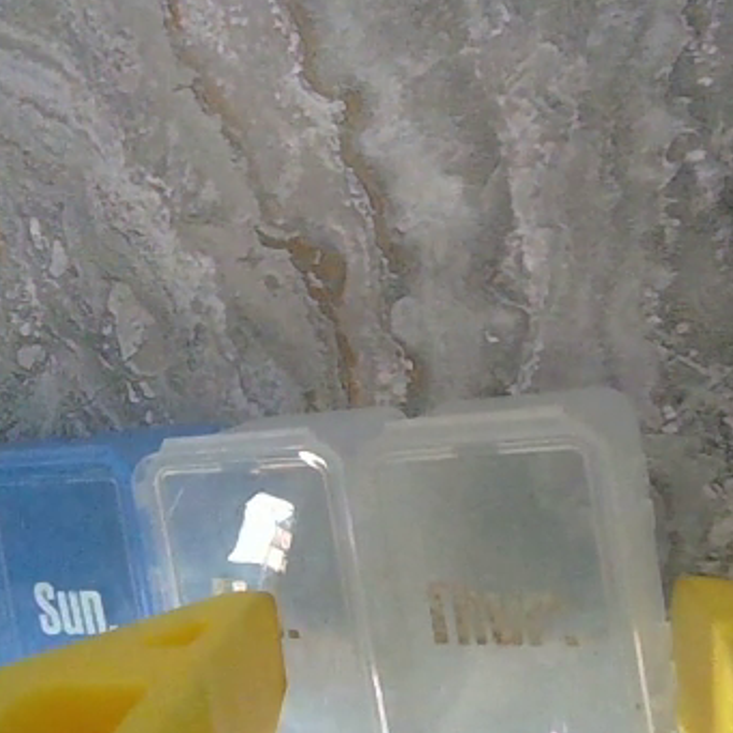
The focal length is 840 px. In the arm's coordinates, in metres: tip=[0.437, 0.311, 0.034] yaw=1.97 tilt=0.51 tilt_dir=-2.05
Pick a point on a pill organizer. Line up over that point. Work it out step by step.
Pill organizer: at (398, 585)
Going straight down, the gripper lands at: (474, 624)
Error right in the image ≈ -0.006 m
Error up in the image ≈ 0.007 m
Image right, in the arm's axes = (cos(yaw), sin(yaw)) = (cos(1.97), sin(1.97)) = (-0.389, 0.921)
Image up, in the arm's axes = (-sin(yaw), cos(yaw)) = (-0.921, -0.389)
Move = error right * image right + error up * image up = -0.006 * (-0.389, 0.921) + 0.007 * (-0.921, -0.389) = (-0.004, -0.008) m
New position = tip + move = (0.437, 0.311) + (-0.004, -0.008) = (0.433, 0.303) m
Distance to move = sqrt((-0.004)^2 + (-0.008)^2) = 0.009 m
Lined up before moving (within 0.02 m)? 0.009 < 0.02, so yes
